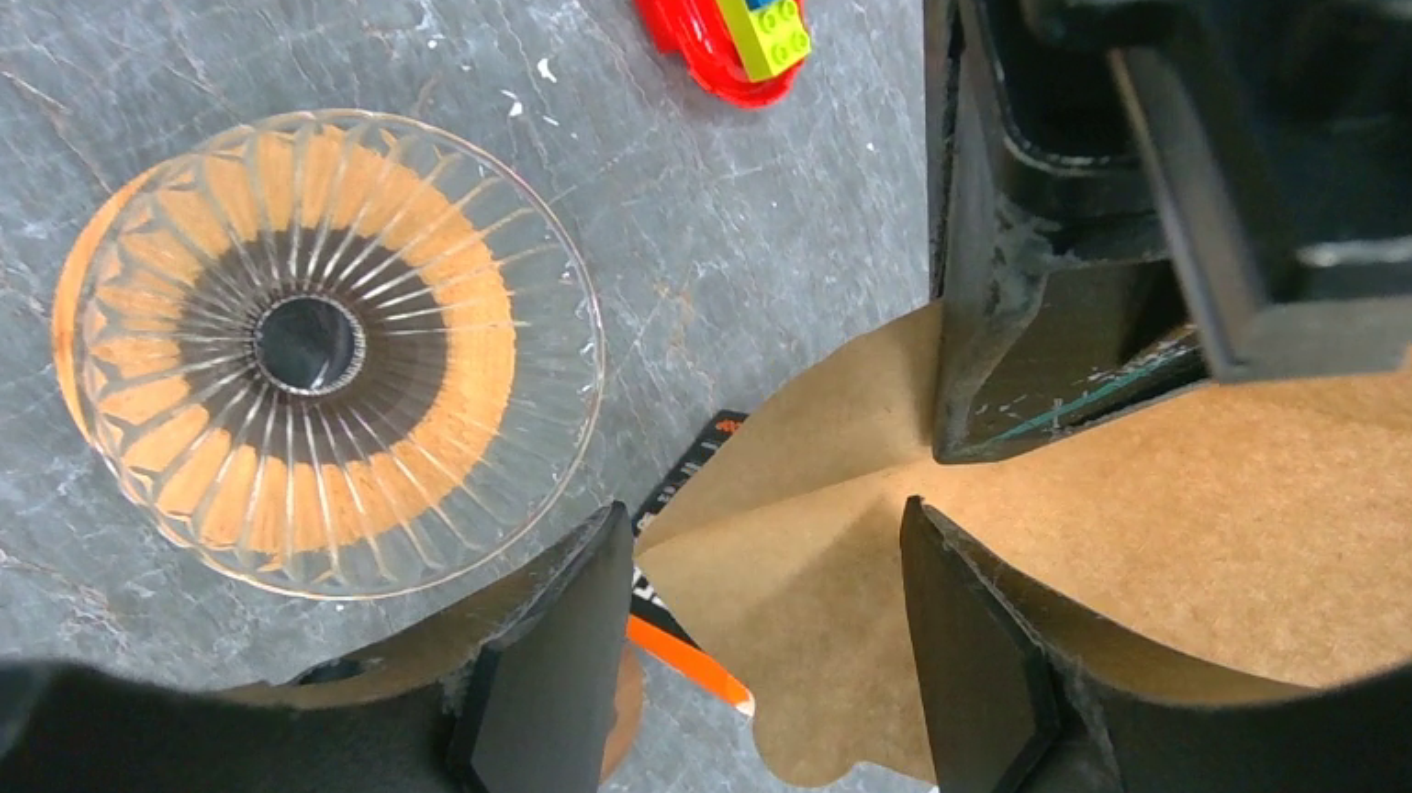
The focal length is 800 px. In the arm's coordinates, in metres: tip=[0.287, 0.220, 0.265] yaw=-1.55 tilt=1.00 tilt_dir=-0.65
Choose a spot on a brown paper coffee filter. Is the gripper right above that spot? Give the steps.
Brown paper coffee filter: pixel (1295, 524)
Spot straight below the gripper: (766, 519)
Gap right in the picture ~ 0.051 m
Gap up in the picture ~ 0.004 m
Picture right, in the arm's axes = (cos(yaw), sin(yaw)) = (cos(-1.55), sin(-1.55)) = (0.021, -1.000)
Picture up, in the arm's axes = (-sin(yaw), cos(yaw)) = (1.000, 0.021)
Move = gap right * picture right + gap up * picture up = 0.051 * (0.021, -1.000) + 0.004 * (1.000, 0.021) = (0.005, -0.051) m
Target = tip + move = (0.287, 0.220) + (0.005, -0.051) = (0.292, 0.169) m
Length of the move = sqrt(0.005**2 + (-0.051)**2) = 0.051 m
Lined up (within 0.02 m)? 0.051 >= 0.02, so no
